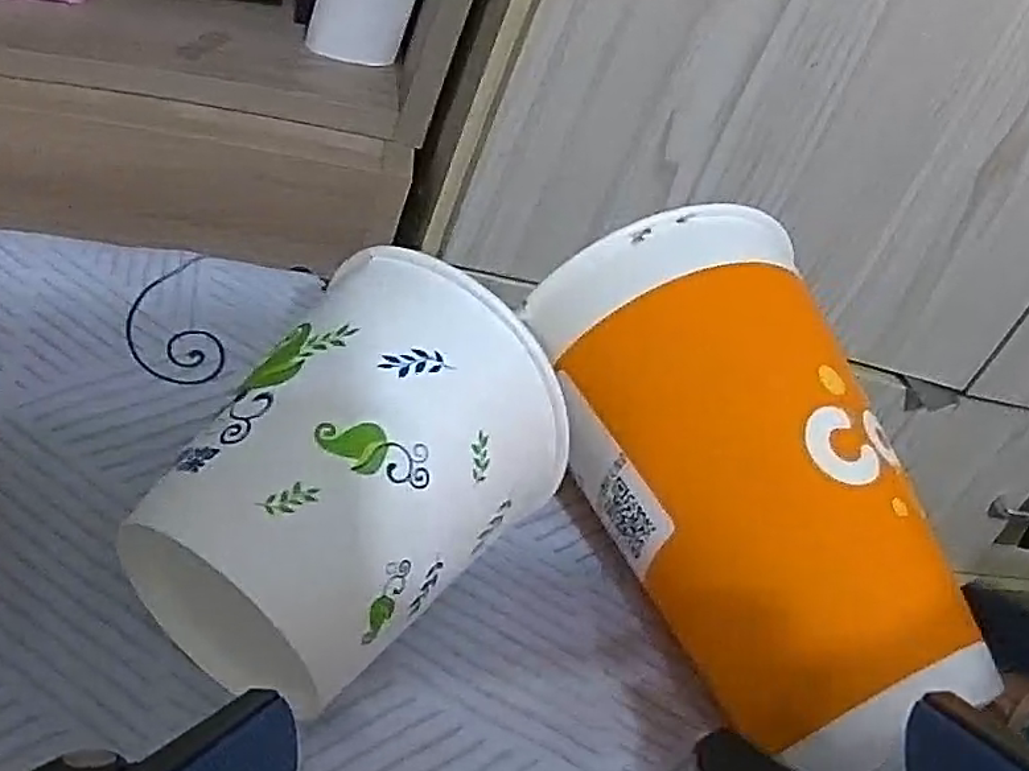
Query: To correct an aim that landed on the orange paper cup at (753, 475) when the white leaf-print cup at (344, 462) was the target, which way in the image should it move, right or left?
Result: left
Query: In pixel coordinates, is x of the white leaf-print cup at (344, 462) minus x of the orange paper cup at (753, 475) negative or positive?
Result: negative
